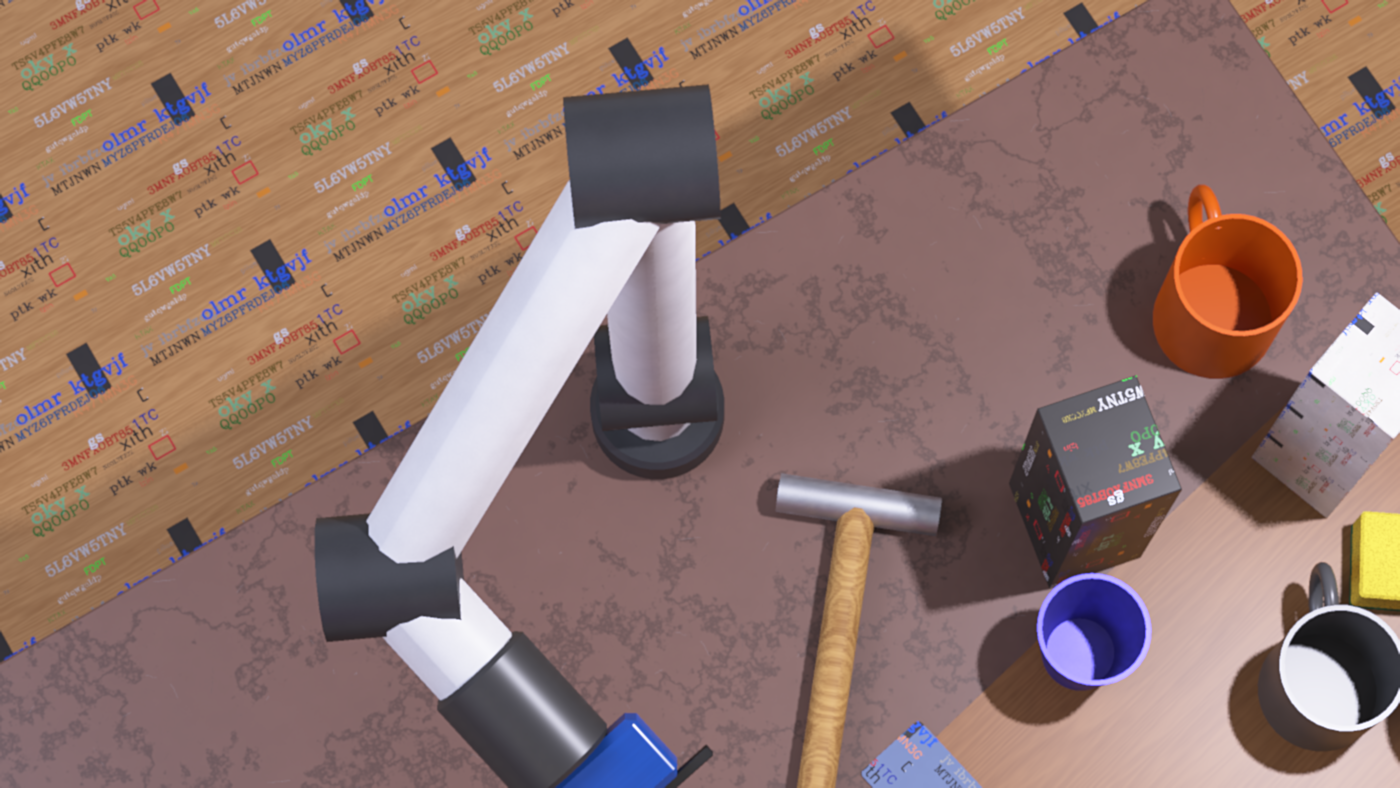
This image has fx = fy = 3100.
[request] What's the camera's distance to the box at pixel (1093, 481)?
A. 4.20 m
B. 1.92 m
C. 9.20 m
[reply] B
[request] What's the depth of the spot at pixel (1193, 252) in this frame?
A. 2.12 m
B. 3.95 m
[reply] A
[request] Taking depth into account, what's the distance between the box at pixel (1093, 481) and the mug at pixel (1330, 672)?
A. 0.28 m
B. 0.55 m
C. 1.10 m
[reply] A
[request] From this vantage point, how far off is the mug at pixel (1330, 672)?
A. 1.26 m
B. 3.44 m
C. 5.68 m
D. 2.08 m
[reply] D
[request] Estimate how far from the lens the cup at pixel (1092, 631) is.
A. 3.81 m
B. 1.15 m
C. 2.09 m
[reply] C
